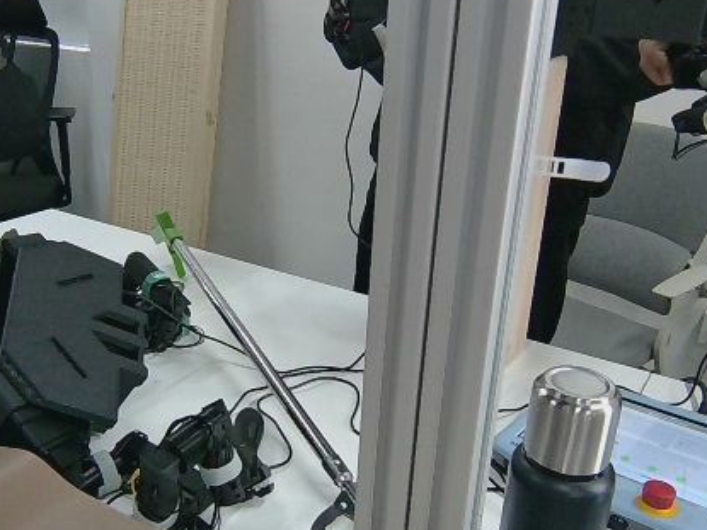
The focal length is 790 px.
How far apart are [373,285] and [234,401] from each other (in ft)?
1.974

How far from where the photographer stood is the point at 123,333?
2.743 ft

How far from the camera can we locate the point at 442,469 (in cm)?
38.2

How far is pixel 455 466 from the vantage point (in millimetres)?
377

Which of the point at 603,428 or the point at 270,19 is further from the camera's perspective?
the point at 270,19

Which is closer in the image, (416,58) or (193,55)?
(416,58)

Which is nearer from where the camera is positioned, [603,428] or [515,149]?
[515,149]

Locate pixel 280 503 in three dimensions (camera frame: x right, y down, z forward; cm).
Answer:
(-7.2, 23.4, 76.0)

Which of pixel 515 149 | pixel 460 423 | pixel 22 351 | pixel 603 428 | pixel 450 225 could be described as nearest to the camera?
pixel 515 149

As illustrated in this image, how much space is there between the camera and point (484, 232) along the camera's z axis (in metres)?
0.334

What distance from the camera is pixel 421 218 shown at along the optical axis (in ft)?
1.136

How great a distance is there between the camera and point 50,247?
867 mm

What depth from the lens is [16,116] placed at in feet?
9.524

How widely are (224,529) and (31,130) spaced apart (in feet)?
8.428

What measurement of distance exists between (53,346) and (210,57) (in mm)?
1920

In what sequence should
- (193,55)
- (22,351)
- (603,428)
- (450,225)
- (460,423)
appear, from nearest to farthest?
(450,225) < (460,423) < (603,428) < (22,351) < (193,55)

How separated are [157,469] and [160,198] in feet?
6.936

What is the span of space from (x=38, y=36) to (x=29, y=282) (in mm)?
2439

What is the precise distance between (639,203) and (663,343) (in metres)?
0.379

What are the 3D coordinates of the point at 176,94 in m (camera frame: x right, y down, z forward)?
(-0.579, -0.556, 2.571)

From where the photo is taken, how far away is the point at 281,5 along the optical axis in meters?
2.543

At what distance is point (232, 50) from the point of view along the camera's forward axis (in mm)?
2661

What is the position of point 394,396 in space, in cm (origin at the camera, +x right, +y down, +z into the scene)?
(2.0, 6.4, 38.4)
